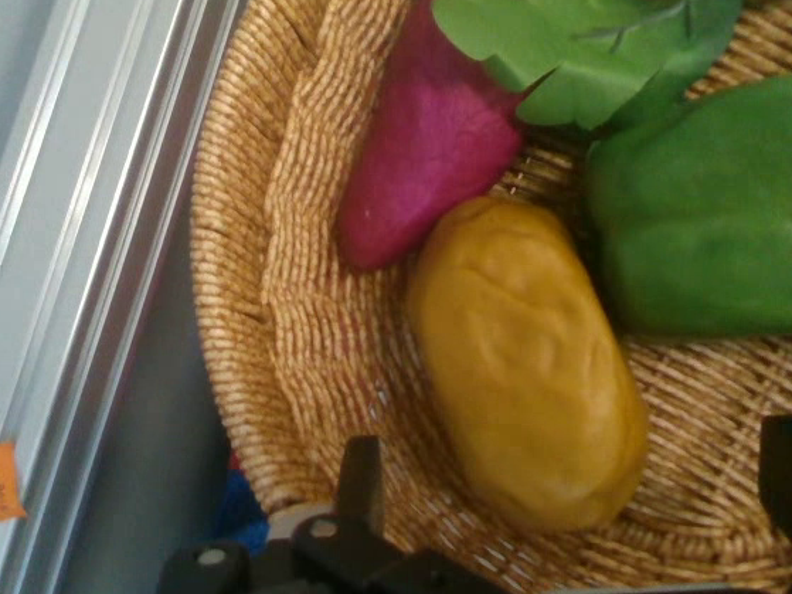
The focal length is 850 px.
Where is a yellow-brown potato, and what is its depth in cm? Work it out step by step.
Position in the image: (529, 360)
Edges: (456, 208), (592, 527)
Apparent size = √((592 − 456)² + (527 − 208)²) = 347 px
Actual size ≈ 9.0 cm
Distance = focal length × actual size ÷ apparent size = 850 × 9.0 ÷ 347 = 22.0 cm
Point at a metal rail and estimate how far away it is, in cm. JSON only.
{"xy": [84, 284], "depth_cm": 37.0}
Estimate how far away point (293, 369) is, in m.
0.235
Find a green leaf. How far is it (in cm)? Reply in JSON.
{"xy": [591, 43], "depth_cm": 23.1}
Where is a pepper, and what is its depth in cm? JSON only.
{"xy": [733, 211], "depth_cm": 19.9}
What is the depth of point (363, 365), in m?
0.259
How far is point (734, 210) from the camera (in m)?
0.199
